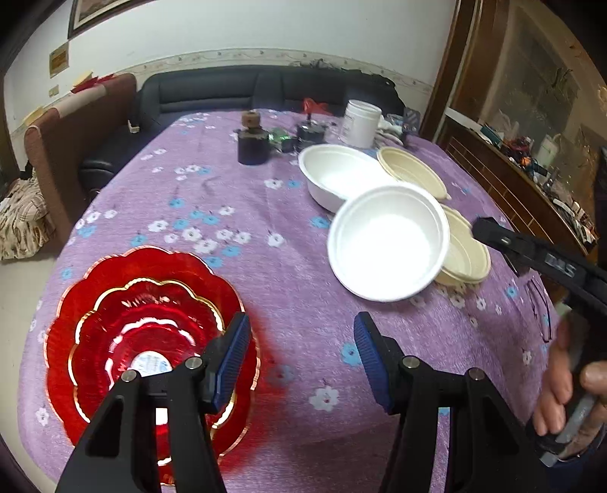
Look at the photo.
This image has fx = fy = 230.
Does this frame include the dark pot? yep
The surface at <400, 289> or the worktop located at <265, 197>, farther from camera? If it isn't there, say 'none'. the worktop located at <265, 197>
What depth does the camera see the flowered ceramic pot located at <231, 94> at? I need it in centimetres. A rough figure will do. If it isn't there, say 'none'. none
